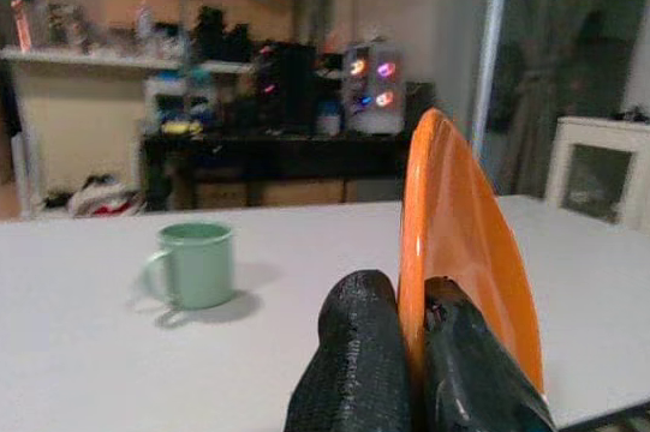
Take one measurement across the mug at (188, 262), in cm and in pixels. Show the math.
Real span ≈ 9.7 cm
Endpoints: (188, 223), (188, 309)
Apparent span = 309 − 223 = 86 px
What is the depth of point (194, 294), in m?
0.514
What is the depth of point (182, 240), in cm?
50.6
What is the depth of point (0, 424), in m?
0.350
